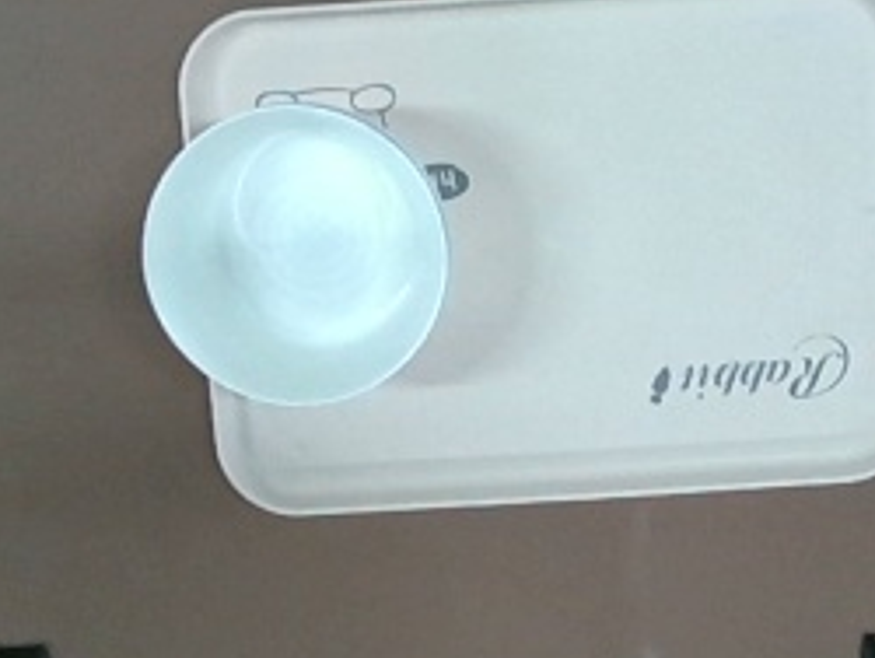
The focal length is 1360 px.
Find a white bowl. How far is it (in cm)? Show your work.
Location: (295, 225)
Endpoints: (145, 255), (446, 255)
Size in pixels = 446 - 145 = 301 px
Real size ≈ 11.8 cm
Distance from the camera = focal length · real size / size in pixels = 1360 · 11.8 / 301 = 53.3 cm
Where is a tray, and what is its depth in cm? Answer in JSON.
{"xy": [666, 162], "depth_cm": 57.8}
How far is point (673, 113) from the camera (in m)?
0.575
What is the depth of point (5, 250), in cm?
59.0
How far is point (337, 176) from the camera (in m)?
0.564
